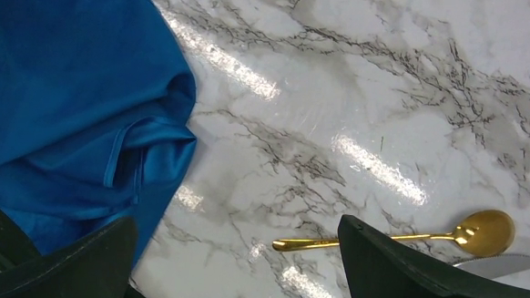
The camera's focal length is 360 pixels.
How far do the fingertips need to slide left or right to match up with the gold spoon at pixel x=485, y=233? I need it in m. Just the number. Positive means right. +0.209
Tell me the distance from the viewpoint to the gold spoon at pixel x=485, y=233. I need it in m. Just the number. 0.304
Could you tell me how far to the left or right the cloth at pixel x=75, y=140 is from the fingers? I need it in m. Just the number. Count right as positive. -0.151
